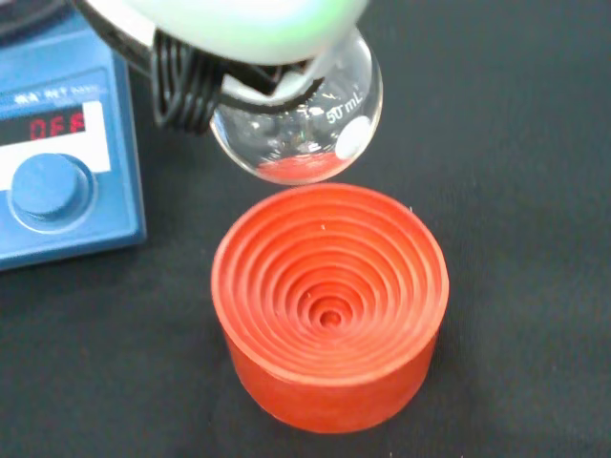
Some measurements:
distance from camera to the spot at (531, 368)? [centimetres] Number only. 26.7
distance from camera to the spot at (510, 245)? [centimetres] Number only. 30.6
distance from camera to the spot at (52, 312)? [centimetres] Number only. 28.6
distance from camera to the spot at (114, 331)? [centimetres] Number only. 27.9
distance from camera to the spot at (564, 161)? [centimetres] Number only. 34.1
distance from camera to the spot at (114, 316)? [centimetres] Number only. 28.4
